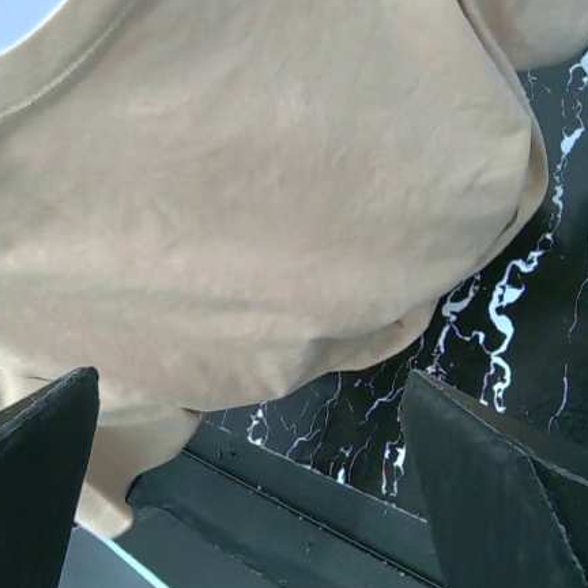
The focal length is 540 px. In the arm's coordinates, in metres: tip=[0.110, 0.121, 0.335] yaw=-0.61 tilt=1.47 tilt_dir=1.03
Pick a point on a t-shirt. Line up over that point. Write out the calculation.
T-shirt: at (237, 181)
Going straight down, the gripper lands at: (519, 536)
Gap right in the picture ~ -0.038 m
Gap up in the picture ~ 0.136 m
Picture right, in the arm's axes = (cos(yaw), sin(yaw)) = (cos(-0.61), sin(-0.61)) = (0.820, -0.573)
Picture up, in the arm's axes = (-sin(yaw), cos(yaw)) = (0.573, 0.820)
Move = gap right * picture right + gap up * picture up = -0.038 * (0.820, -0.573) + 0.136 * (0.573, 0.820) = (0.047, 0.133) m
New position = tip + move = (0.110, 0.121) + (0.047, 0.133) = (0.157, 0.254) m
Length of the move = sqrt(0.047**2 + 0.133**2) = 0.141 m
Lined up already (within 0.02 m)? 0.141 >= 0.02, so no
